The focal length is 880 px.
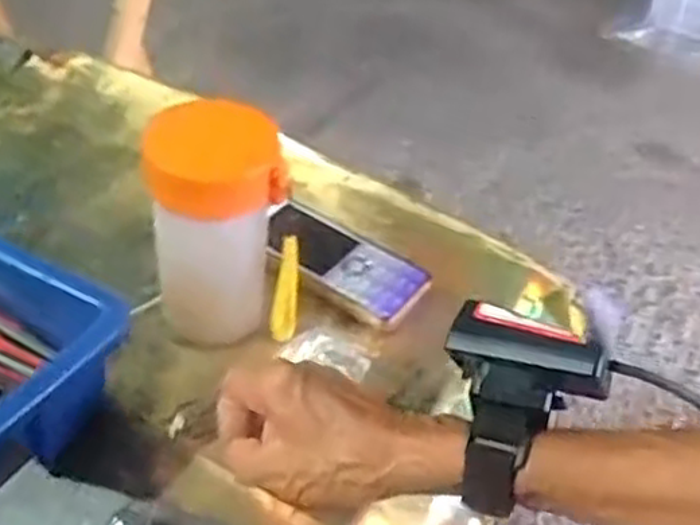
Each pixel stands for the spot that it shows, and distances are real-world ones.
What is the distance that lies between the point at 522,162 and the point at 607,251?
0.795 ft

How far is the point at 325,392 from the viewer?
41.1 centimetres

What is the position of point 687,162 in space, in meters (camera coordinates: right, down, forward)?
(0.650, -0.193, 1.705)

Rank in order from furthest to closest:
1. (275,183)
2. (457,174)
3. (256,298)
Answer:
(457,174), (256,298), (275,183)

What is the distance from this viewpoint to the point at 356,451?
392mm

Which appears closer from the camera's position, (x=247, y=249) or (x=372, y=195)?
(x=247, y=249)

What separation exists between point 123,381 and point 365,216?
20.6 cm

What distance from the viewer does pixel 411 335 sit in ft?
1.78

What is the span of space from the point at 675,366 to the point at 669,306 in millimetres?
135

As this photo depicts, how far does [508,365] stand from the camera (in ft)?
1.25

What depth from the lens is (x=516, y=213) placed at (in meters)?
1.55

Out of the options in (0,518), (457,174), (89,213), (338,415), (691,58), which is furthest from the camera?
(691,58)

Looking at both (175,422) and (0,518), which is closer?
(0,518)

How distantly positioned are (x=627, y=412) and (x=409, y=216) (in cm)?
74.6

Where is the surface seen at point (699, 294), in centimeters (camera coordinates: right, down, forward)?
(56.0, 5.1, 141.8)

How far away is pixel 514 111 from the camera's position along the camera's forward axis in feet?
6.16

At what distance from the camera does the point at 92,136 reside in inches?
25.95

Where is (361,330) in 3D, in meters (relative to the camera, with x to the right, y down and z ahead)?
(0.007, 0.042, 0.544)

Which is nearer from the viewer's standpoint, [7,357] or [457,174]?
[7,357]

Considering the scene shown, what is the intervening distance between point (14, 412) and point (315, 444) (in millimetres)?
136

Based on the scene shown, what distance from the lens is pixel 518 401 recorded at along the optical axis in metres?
0.37

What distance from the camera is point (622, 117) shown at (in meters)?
1.83

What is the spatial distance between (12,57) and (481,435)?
54.1cm
